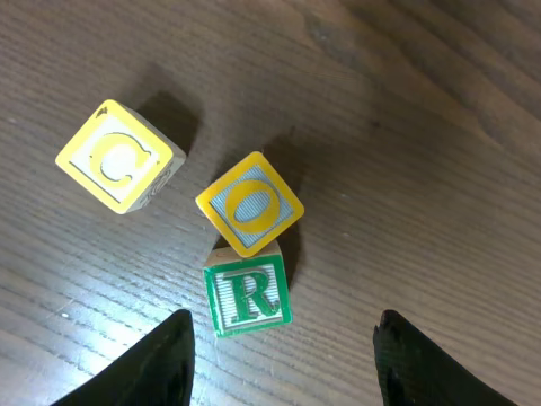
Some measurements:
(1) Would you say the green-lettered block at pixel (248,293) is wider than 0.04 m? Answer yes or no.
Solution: no
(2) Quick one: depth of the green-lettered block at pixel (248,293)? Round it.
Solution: 0.14 m
